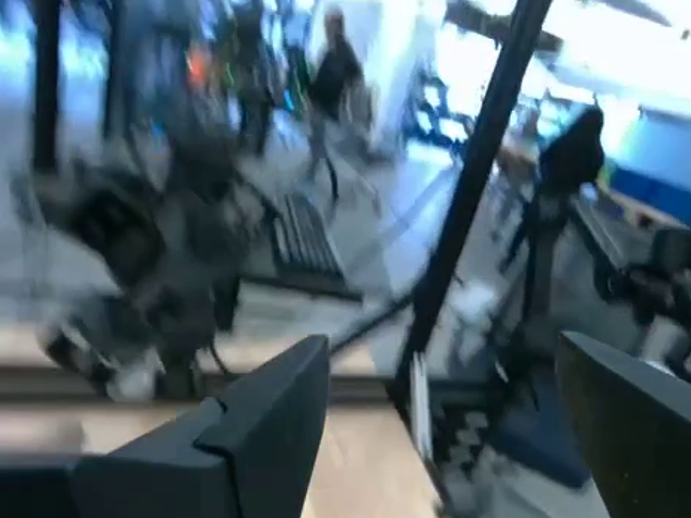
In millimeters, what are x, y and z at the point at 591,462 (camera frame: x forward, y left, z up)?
(86, -46, -38)

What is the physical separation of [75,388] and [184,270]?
17.66 inches

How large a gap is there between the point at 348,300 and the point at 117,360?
0.723 meters

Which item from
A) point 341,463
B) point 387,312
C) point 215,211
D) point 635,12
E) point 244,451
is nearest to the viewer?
point 244,451

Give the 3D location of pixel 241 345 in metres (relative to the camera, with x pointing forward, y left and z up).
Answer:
(0.870, 0.181, -0.152)

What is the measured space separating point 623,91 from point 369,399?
5.185 meters

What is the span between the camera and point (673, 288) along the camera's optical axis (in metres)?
0.626

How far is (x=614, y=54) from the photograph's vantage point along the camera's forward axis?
15.141 feet

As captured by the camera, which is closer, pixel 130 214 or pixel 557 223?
pixel 130 214

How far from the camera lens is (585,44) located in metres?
4.646

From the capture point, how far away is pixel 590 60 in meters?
4.668

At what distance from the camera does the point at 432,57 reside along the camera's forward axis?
193.40 inches

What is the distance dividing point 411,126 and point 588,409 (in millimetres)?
5286

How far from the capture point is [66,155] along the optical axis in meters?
1.042

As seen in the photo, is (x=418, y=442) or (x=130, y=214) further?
(x=418, y=442)

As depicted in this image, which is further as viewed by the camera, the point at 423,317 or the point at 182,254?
the point at 423,317

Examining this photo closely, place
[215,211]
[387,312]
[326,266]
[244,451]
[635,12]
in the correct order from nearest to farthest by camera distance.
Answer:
1. [244,451]
2. [215,211]
3. [387,312]
4. [326,266]
5. [635,12]

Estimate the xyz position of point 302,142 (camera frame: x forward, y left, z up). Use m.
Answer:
(4.347, 0.369, 1.027)

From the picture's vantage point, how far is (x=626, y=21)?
14.820ft

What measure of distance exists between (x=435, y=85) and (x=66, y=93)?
14.848ft

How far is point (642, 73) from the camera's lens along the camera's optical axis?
4.612 metres

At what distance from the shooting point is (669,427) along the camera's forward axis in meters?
0.063

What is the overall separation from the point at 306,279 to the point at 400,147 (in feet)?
14.452
